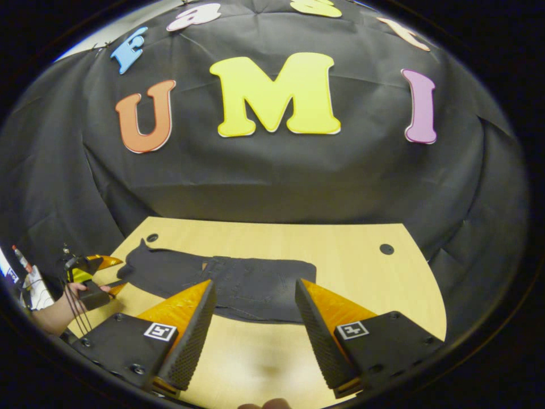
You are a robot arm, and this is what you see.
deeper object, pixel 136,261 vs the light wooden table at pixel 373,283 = pixel 136,261
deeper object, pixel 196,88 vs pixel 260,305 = pixel 196,88
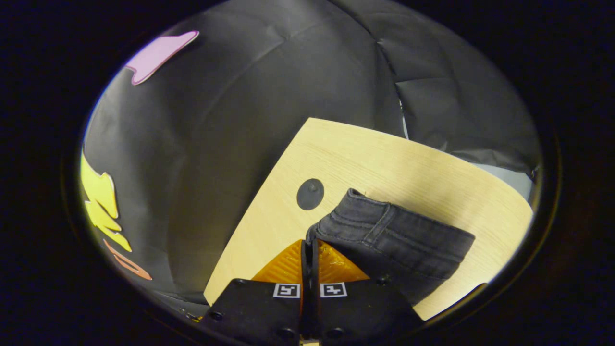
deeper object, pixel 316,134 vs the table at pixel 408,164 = pixel 316,134
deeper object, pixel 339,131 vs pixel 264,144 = pixel 264,144
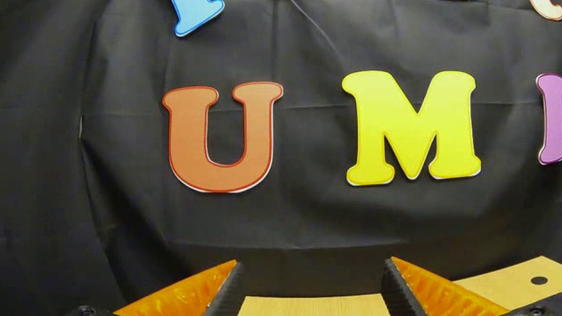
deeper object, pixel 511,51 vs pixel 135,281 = pixel 135,281
